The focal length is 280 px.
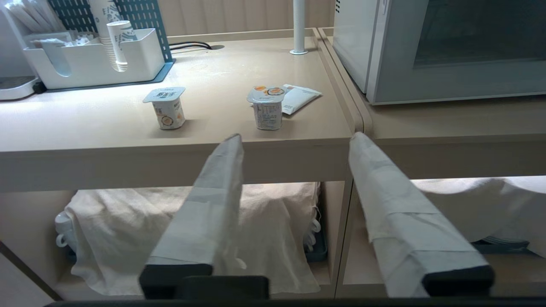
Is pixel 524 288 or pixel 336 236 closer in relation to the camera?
pixel 336 236

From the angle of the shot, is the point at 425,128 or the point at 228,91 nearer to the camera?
the point at 425,128

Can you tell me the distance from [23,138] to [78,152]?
13.3cm

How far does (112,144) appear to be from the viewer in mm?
484

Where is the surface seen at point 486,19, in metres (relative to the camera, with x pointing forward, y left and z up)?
(0.447, -0.348, 0.223)

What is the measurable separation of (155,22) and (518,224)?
112.1cm

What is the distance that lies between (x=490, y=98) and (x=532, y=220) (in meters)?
0.41

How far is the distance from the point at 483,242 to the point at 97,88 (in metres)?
1.15

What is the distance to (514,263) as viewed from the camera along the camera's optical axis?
0.78m

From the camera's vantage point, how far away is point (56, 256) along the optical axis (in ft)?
2.67

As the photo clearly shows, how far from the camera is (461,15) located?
1.449ft

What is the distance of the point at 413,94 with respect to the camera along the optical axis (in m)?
0.51

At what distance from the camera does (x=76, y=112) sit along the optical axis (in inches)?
23.67

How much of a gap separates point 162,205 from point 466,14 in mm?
805

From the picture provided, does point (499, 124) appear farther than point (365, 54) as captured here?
No

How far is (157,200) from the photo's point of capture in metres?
0.81

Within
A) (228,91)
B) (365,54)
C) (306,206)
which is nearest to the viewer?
(365,54)

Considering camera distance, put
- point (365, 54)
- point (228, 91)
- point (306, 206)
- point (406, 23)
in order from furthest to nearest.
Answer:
point (306, 206)
point (228, 91)
point (365, 54)
point (406, 23)

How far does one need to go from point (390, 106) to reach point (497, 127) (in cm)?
17.5

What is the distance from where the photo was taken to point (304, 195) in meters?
0.76

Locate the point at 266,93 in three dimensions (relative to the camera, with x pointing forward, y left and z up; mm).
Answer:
(476, 10, 109)

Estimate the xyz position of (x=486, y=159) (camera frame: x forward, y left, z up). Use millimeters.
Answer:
(486, -379, -4)

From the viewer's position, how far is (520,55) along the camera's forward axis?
481mm
